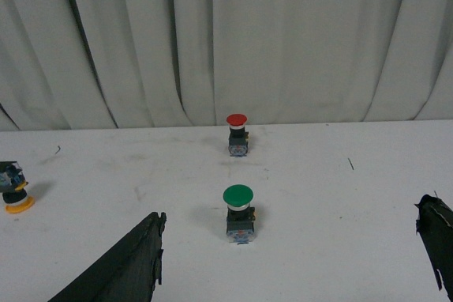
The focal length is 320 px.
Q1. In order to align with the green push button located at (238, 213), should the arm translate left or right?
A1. Left.

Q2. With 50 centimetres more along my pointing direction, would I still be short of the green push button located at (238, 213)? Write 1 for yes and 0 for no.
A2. 0

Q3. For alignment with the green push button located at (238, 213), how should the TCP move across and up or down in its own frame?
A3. Left: 2.7 centimetres and down: 20.3 centimetres.

